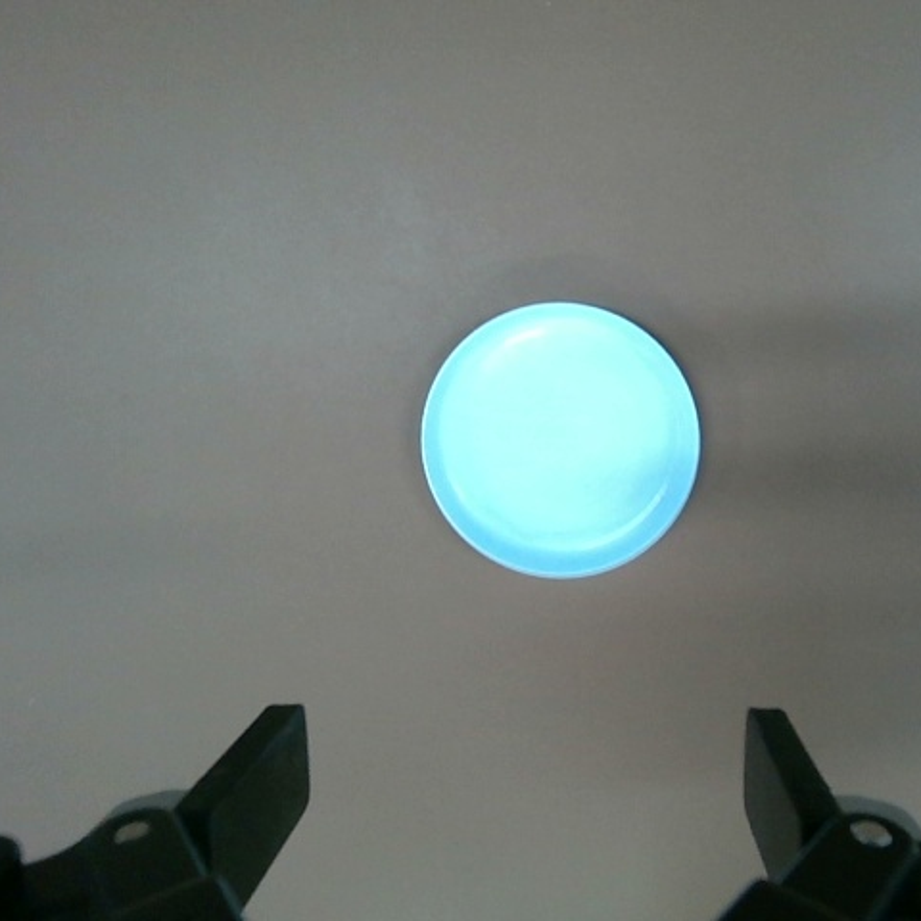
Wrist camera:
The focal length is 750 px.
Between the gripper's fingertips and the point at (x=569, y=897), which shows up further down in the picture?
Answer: The point at (x=569, y=897)
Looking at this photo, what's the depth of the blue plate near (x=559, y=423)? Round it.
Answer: Approx. 51 centimeters
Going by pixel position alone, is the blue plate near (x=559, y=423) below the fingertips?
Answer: No
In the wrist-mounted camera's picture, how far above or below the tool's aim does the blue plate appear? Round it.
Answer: Up by 6 centimeters
